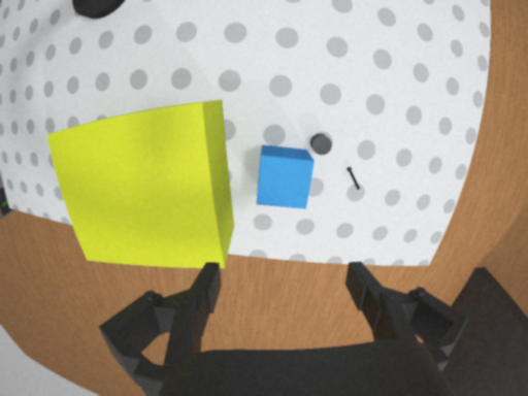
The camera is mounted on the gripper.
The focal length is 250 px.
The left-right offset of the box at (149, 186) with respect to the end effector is 0.109 m to the left.
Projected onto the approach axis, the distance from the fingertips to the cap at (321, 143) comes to 0.147 m.
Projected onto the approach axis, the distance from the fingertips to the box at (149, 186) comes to 0.085 m.
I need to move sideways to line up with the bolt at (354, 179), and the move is 0.093 m to the right.
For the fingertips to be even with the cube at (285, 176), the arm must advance 0.118 m.
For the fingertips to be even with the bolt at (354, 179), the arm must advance 0.165 m.
